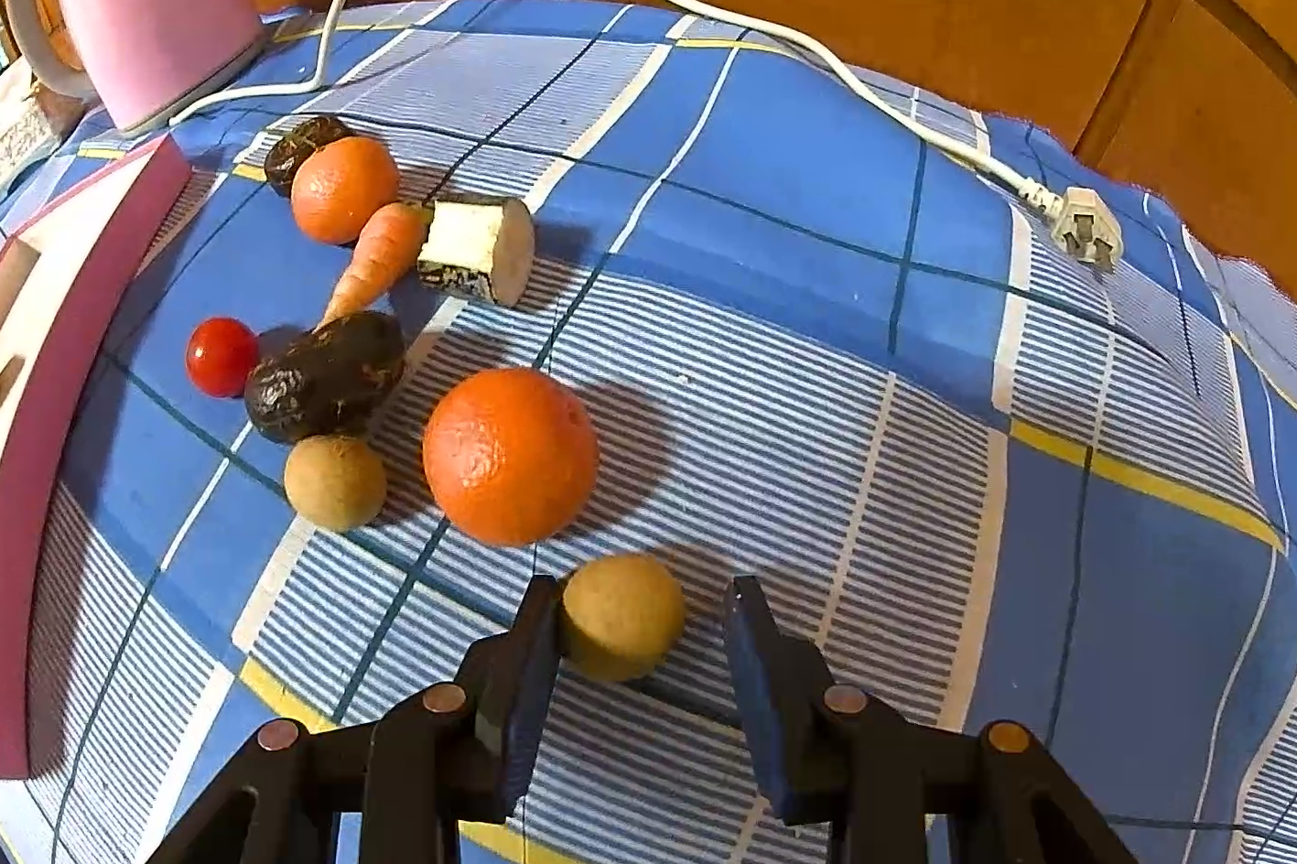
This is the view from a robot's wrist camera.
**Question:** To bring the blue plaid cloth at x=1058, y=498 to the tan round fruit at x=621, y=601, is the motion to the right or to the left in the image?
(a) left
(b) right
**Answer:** a

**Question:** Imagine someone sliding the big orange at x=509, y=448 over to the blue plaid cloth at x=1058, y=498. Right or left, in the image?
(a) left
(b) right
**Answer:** b

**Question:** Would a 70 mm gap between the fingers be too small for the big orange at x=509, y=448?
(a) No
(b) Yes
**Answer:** a

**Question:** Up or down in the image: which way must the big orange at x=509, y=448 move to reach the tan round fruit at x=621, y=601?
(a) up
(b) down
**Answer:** b

